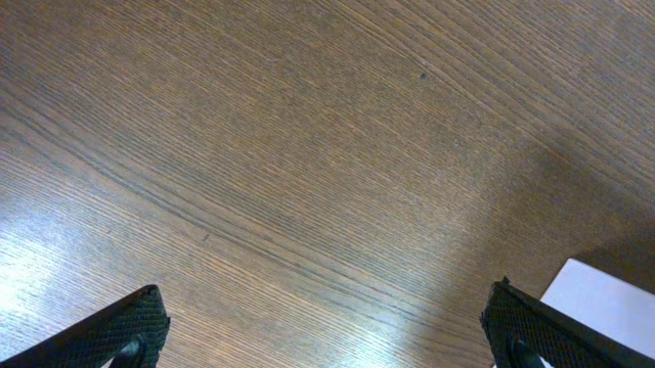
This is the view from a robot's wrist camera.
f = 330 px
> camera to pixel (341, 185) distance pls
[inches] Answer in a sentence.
In camera coordinates, pixel (341, 185) has a depth of 8.8 in.
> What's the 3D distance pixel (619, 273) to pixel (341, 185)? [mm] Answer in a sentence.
The segment joining pixel (619, 273) and pixel (341, 185) has a length of 225 mm.
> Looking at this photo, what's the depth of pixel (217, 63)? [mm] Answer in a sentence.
Pixel (217, 63) sits 205 mm from the camera.
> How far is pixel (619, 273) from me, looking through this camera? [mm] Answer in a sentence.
Relative to the camera, pixel (619, 273) sits at a depth of 250 mm.
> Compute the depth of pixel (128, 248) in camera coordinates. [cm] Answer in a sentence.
Pixel (128, 248) lies at roughly 21.8 cm from the camera.
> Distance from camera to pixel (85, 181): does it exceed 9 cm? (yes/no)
yes
